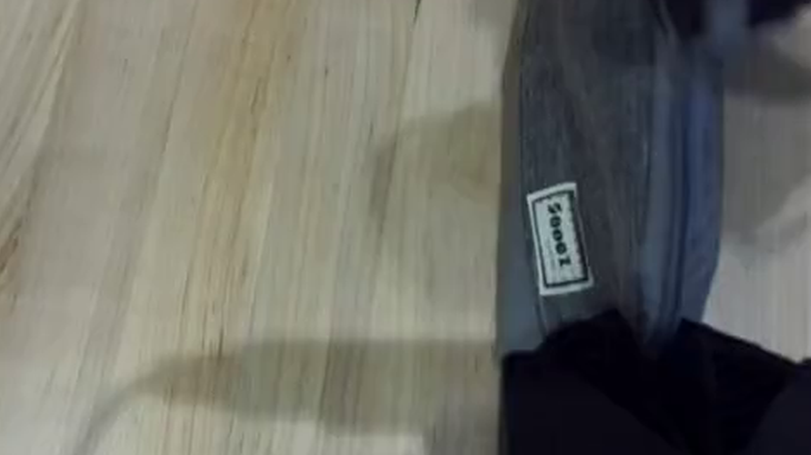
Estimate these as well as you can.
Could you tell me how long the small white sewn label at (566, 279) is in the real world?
36 mm
